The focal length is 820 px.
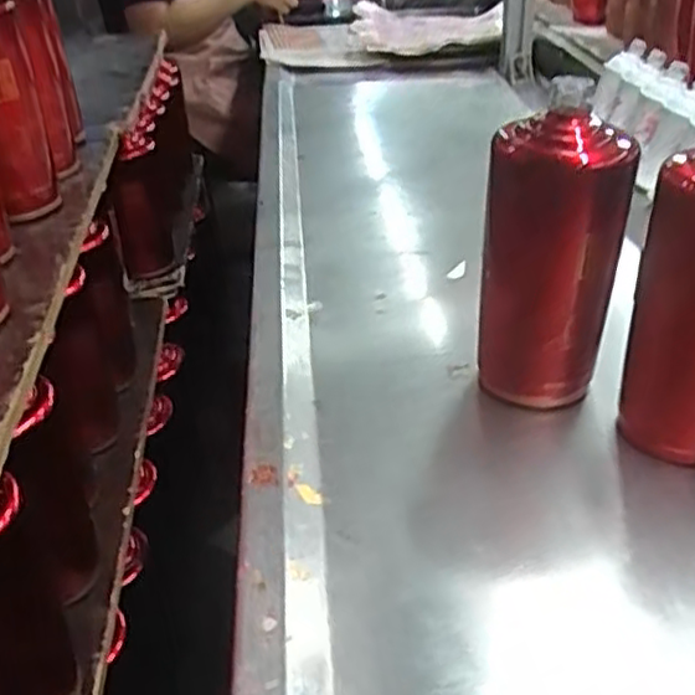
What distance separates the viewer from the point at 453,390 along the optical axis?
537 mm

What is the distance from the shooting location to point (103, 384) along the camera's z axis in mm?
780

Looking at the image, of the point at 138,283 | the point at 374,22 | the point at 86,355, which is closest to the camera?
the point at 86,355

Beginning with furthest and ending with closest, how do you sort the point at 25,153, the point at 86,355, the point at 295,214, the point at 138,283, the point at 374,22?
the point at 374,22 > the point at 138,283 > the point at 295,214 > the point at 86,355 > the point at 25,153

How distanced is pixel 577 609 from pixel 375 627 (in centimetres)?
9.7

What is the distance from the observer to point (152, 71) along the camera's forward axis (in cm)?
105.0

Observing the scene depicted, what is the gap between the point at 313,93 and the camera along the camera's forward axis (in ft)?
3.732

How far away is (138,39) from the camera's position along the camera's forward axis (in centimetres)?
112.7

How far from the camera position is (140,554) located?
0.713 meters

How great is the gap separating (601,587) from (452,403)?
0.163 metres

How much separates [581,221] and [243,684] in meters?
0.291

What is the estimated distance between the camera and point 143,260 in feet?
4.026

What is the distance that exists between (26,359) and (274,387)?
15.5 cm

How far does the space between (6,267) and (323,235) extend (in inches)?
36.66

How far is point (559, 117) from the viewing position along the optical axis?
0.439m

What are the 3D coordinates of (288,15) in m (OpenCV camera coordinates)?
(-0.089, -0.504, 1.252)

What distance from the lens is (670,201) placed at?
0.429 m

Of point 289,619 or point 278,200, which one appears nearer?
point 289,619

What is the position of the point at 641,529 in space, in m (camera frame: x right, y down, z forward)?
(0.157, 0.097, 0.433)

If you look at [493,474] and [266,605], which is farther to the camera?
[493,474]

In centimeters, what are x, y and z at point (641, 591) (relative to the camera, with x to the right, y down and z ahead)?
(14.4, 12.0, 39.7)

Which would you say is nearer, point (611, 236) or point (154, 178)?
point (611, 236)

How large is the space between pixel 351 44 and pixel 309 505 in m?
0.973
